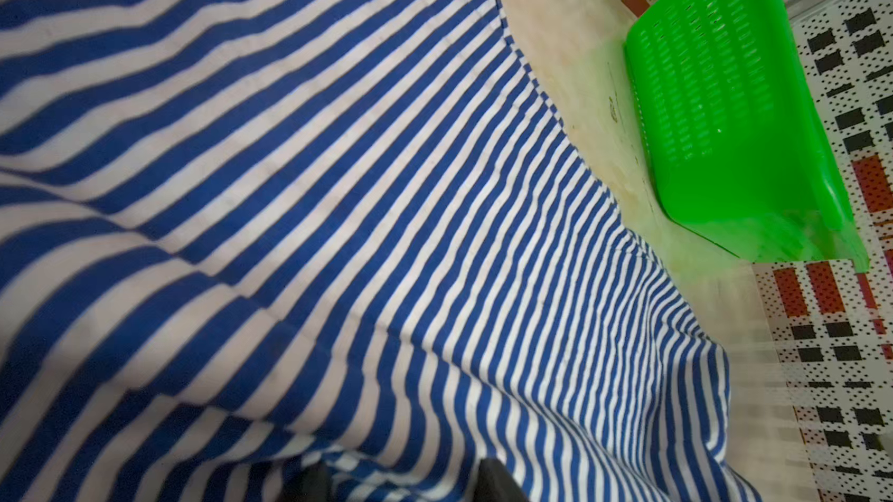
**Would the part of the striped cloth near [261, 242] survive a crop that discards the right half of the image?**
yes

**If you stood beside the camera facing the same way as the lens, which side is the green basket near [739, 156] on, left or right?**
right

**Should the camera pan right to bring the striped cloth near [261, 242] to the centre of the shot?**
no

